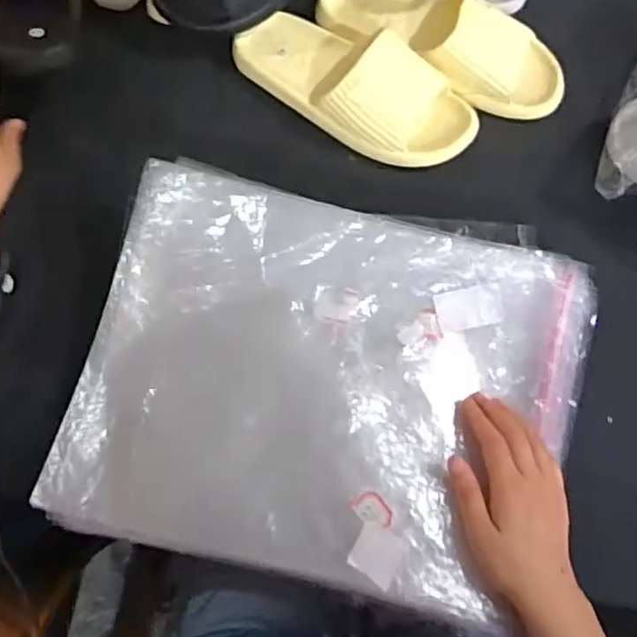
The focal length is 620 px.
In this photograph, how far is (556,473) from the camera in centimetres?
49.4

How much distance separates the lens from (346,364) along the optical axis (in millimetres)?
503

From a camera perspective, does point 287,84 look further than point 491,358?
Yes

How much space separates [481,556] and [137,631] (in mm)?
935

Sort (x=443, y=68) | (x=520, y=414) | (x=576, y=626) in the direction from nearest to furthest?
(x=576, y=626)
(x=520, y=414)
(x=443, y=68)

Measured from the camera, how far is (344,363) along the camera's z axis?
0.503 m

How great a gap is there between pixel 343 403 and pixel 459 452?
3.87 inches

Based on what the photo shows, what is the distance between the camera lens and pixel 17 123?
1.783 ft

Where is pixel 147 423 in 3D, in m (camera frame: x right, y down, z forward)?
(-0.134, 0.082, 0.488)

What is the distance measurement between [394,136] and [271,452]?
31.9 centimetres

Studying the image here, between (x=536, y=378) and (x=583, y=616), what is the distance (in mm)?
177

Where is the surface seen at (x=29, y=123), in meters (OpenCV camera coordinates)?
(-0.263, -0.178, 0.553)

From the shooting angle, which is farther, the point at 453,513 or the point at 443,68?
the point at 443,68

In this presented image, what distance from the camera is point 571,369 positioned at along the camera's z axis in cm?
52.6

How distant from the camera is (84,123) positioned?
57.6 cm

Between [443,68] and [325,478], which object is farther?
[443,68]

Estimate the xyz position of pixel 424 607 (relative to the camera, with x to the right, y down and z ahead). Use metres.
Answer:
(0.077, 0.211, 0.463)

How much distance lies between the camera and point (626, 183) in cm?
55.9

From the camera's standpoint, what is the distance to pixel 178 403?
495 mm

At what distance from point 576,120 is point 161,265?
43.4 cm

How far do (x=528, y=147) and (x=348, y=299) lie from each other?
0.257 m

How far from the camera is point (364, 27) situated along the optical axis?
647 mm

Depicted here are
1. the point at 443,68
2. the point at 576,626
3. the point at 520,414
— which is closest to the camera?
the point at 576,626
